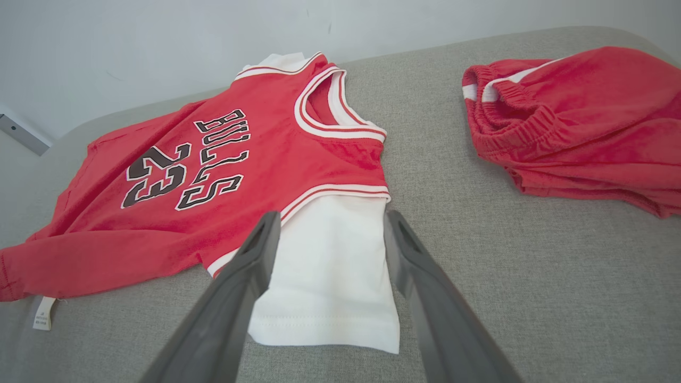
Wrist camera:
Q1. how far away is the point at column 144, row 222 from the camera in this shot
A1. ~0.256 m.

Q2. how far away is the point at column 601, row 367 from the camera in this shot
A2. ~0.127 m.

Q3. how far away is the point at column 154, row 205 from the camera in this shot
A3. ~0.264 m.

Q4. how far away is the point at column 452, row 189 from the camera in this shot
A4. ~0.202 m.

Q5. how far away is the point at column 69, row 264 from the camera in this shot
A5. ~0.243 m.

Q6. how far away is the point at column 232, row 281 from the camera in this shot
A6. ~0.072 m.

